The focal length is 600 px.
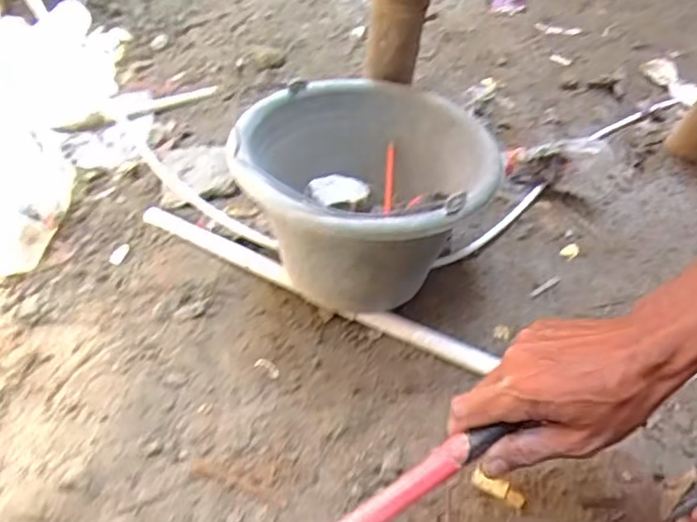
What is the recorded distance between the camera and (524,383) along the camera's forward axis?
39.9 cm

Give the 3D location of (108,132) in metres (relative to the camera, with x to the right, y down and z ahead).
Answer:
(-0.341, -0.182, 0.856)

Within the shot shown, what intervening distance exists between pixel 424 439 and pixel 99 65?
78.9cm

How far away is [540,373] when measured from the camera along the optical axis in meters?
0.400

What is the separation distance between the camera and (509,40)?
41.00 inches

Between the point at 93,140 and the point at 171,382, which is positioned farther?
the point at 93,140

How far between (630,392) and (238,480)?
1.096ft

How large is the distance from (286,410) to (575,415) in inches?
11.23

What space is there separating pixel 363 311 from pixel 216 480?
0.712ft

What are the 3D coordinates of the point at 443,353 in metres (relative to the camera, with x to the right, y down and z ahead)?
(0.097, 0.093, 0.610)

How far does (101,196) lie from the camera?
31.05 inches

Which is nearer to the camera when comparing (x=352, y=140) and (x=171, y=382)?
(x=171, y=382)

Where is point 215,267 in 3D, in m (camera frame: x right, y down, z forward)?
(-0.154, 0.007, 0.696)

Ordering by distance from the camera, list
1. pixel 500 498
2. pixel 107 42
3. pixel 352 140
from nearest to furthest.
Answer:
pixel 500 498 < pixel 352 140 < pixel 107 42

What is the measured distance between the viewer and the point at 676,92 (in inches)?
36.24

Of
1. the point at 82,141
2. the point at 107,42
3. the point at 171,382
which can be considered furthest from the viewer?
the point at 107,42

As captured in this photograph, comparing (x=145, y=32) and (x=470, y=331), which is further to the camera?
(x=145, y=32)

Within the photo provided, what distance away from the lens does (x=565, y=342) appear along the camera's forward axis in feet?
1.354

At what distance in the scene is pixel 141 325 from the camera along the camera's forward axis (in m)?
0.641

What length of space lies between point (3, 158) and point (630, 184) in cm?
82.7

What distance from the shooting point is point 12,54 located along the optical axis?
0.919 m

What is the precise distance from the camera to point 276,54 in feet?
3.167

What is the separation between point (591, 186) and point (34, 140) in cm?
75.1
